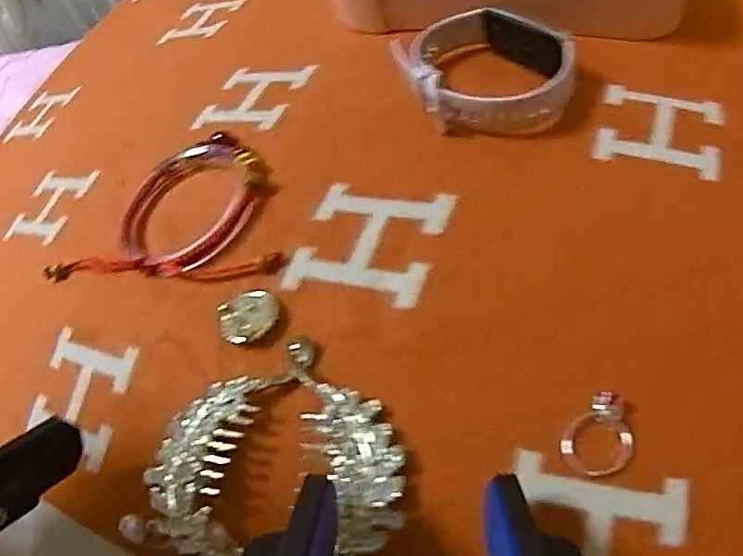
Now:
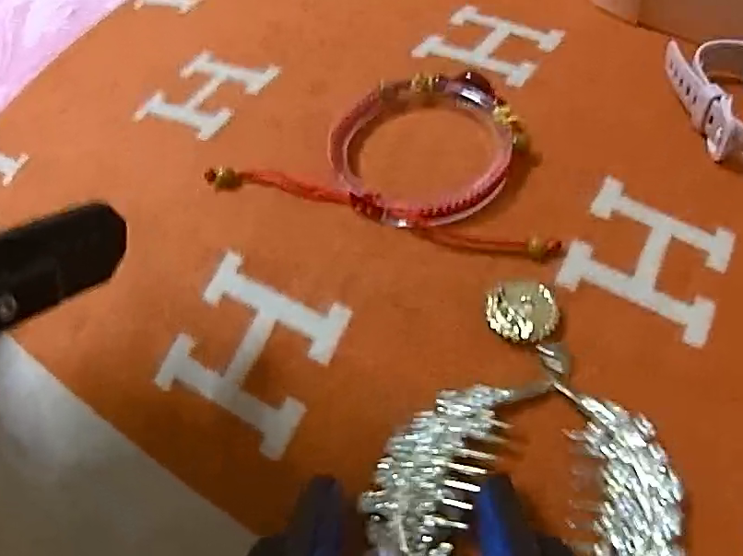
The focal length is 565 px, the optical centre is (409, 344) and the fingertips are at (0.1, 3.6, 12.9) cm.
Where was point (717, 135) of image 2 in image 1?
[433, 110]
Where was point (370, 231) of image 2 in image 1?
[154, 285]
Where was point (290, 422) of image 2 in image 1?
[104, 442]
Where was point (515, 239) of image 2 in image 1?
[250, 261]
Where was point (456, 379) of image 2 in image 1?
[208, 384]
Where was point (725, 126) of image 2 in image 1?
[433, 100]
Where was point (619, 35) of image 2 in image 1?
[368, 48]
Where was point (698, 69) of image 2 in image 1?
[416, 56]
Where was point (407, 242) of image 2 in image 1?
[179, 286]
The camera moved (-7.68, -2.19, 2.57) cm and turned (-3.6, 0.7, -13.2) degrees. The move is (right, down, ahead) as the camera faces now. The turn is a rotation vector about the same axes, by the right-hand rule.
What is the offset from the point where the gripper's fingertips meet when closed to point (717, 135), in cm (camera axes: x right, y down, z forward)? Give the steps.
Same point in image 1: (433, 110)
Lens distortion: too large to triangulate
Depth ≈ 16.0 cm
Right of the camera ≈ 10.4 cm
Down from the camera ≈ -7.0 cm
From the fingertips = (right, down, depth) − fingertips = (10.4, -7.0, 16.0) − (0.1, 3.6, 12.9) = (10.3, -10.6, 3.1) cm
Would closing now pinch that exact spot? no
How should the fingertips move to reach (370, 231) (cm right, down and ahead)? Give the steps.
Same point in image 1: (154, 285)
Lens distortion: too large to triangulate
Depth ≈ 16.2 cm
Right of the camera = (x − centre x) × depth / focal length = (370 − 409) × 16.2 / 565 = -1.1 cm
Down from the camera = (y − centre y) × depth / focal length = (231 − 344) × 16.2 / 565 = -3.2 cm
From the fingertips = (right, down, depth) − fingertips = (-1.1, -3.2, 16.2) − (0.1, 3.6, 12.9) = (-1.2, -6.8, 3.3) cm
Would closing now pinch that exact spot? no
